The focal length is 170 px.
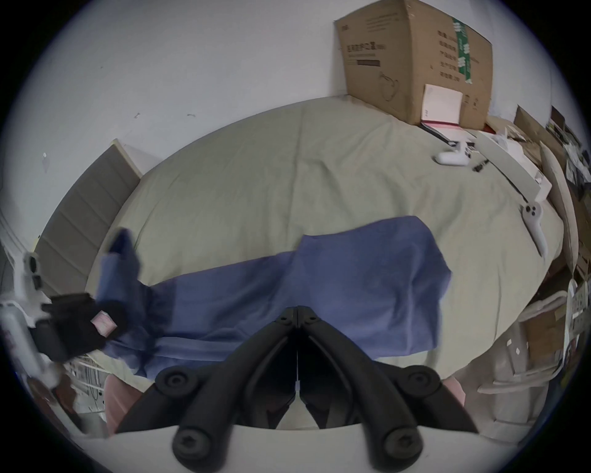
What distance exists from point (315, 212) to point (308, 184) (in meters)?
0.075

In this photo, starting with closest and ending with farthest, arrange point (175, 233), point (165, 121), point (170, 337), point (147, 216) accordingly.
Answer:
1. point (170, 337)
2. point (175, 233)
3. point (147, 216)
4. point (165, 121)

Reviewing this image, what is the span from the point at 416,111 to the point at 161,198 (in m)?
0.916

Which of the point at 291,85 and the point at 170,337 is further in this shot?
the point at 291,85

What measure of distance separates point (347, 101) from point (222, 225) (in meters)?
0.822

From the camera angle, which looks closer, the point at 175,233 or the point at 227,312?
the point at 227,312

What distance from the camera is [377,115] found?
1.597 ft

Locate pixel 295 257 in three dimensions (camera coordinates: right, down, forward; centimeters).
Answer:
(0.0, 2.7, 22.4)

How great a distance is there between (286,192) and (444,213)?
287 mm

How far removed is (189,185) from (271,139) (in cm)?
29.6

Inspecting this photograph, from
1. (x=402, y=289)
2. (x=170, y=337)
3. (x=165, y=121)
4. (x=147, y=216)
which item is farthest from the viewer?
(x=165, y=121)

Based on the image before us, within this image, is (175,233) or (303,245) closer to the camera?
(303,245)

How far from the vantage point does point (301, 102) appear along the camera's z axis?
77.6 cm

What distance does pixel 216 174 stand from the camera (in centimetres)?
44.9

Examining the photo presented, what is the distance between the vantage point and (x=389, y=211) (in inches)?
9.75

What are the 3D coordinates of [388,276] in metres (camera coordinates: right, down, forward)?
(0.109, 0.046, 0.183)

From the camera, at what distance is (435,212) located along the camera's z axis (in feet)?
0.741

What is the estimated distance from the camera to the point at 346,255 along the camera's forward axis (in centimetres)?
21.2

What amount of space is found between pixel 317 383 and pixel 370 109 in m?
0.808

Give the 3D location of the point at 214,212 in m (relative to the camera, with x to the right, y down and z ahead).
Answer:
(-0.170, -0.052, 0.342)

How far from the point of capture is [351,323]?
15.8 centimetres

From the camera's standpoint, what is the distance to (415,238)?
0.197 m

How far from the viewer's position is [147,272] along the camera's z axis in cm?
29.5
